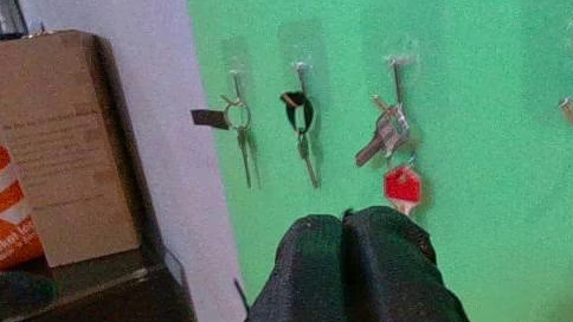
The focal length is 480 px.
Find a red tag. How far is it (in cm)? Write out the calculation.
Position in the image: (401, 180)
Endpoints: (387, 172), (418, 203)
Size in the image = √((418 − 387)² + (203 − 172)²) = 44 px
Real size ≈ 2.1 cm
Distance from the camera = focal length × real size ÷ size in the image = 480 × 2.1 ÷ 44 = 22.9 cm
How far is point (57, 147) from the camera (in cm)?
83.8
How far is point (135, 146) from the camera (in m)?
0.859
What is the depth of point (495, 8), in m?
0.161
